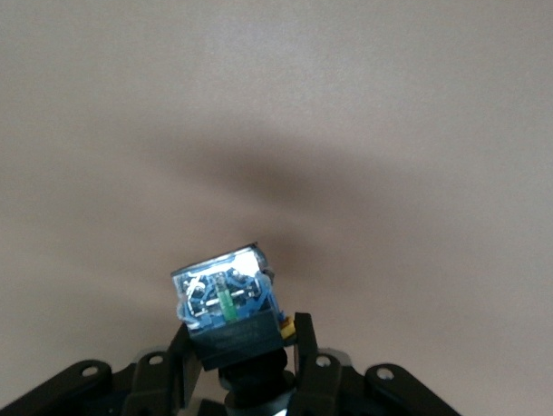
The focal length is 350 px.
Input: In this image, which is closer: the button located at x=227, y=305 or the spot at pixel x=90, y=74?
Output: the button located at x=227, y=305
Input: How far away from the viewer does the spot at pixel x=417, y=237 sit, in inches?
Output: approx. 10.2 in
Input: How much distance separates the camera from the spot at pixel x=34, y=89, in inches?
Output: approx. 9.4 in
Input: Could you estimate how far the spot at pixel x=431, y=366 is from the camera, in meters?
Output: approx. 0.287 m
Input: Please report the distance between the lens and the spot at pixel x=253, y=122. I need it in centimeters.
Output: approx. 24.0 cm
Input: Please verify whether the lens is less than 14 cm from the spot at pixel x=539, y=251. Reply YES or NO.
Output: NO
